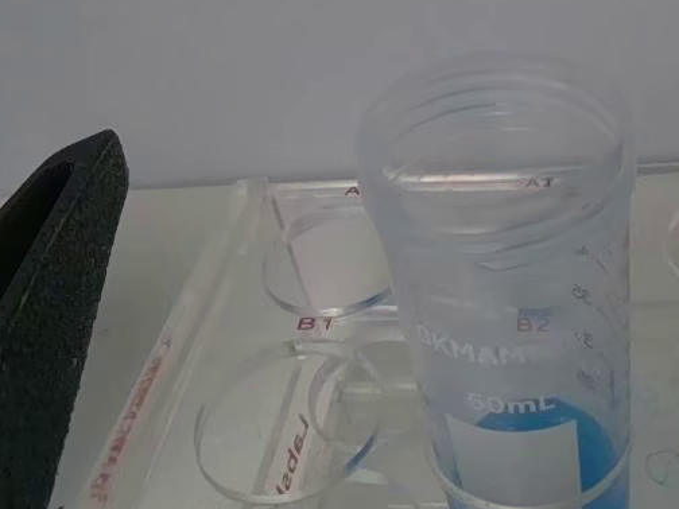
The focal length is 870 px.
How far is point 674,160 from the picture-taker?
27.0 cm

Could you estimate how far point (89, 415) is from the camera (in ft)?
0.899

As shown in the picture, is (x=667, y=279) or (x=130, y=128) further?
(x=130, y=128)

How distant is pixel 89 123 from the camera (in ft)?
1.039

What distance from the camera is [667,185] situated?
258mm

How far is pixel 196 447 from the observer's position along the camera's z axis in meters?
0.245

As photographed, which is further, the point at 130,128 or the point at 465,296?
the point at 130,128

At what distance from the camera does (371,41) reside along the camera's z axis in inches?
10.52

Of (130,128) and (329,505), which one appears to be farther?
(130,128)

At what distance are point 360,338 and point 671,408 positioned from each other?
80 millimetres

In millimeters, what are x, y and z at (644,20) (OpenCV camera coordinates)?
(88, -67, 240)

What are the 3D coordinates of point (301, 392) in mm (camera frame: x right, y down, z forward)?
(-9, 35, 231)

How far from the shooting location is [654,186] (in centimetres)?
26.0

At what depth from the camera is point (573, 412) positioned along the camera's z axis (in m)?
0.104

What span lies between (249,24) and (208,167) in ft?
0.217

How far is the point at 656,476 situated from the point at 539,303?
9.0 centimetres

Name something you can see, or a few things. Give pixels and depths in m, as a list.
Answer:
- blue tube [519,350]: 0.097 m

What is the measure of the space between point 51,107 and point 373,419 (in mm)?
179
